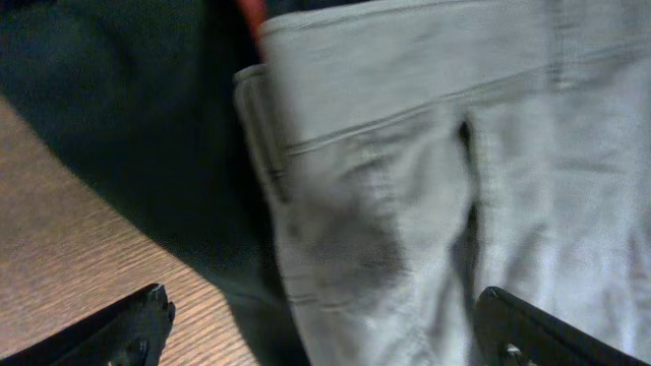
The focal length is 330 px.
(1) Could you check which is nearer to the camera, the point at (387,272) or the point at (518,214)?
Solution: the point at (387,272)
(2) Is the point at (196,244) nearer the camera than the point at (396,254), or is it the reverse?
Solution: the point at (396,254)
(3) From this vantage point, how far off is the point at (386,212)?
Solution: 11.4 cm
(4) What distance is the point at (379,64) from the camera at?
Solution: 11.2 cm
